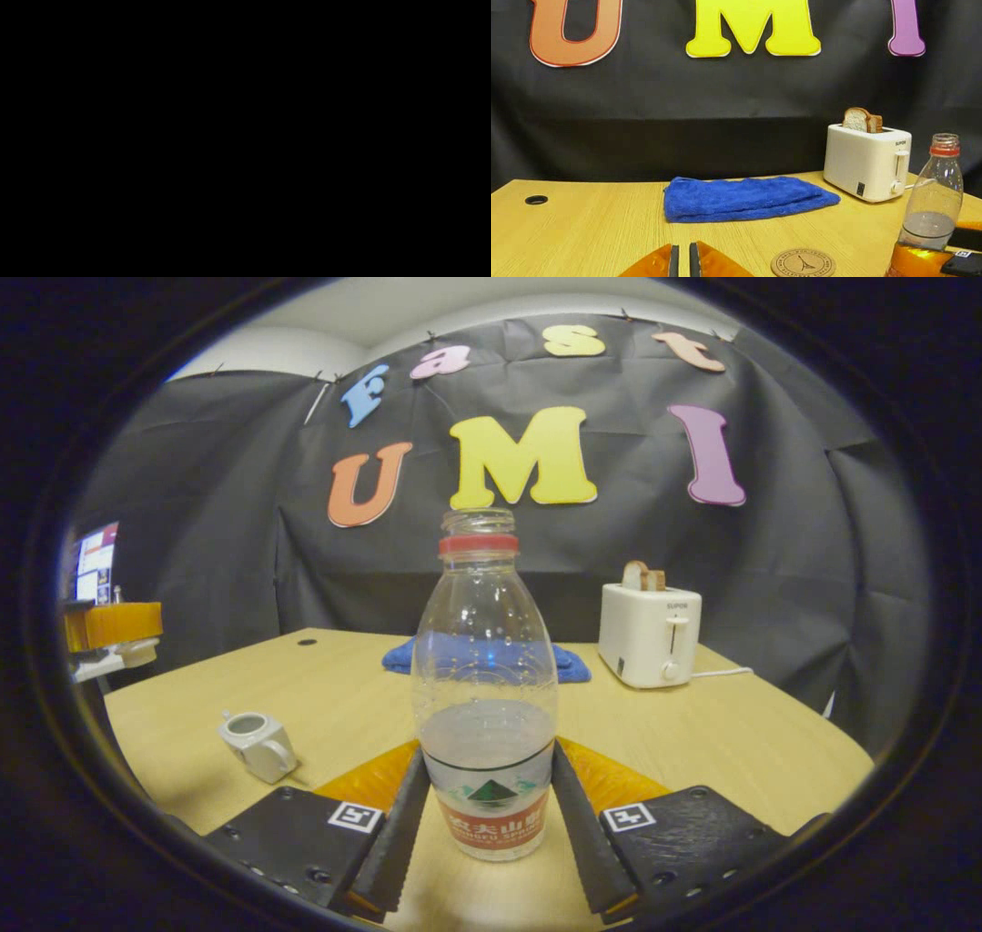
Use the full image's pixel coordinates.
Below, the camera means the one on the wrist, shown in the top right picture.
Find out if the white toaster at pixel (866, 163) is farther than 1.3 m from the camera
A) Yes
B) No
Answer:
B) No
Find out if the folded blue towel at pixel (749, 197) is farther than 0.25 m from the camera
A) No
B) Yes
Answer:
B) Yes
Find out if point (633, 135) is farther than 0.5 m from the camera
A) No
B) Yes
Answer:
B) Yes
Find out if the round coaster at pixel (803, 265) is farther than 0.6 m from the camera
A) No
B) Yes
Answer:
A) No
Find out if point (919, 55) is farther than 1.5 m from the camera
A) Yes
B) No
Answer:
B) No
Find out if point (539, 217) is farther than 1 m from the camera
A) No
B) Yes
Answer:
A) No
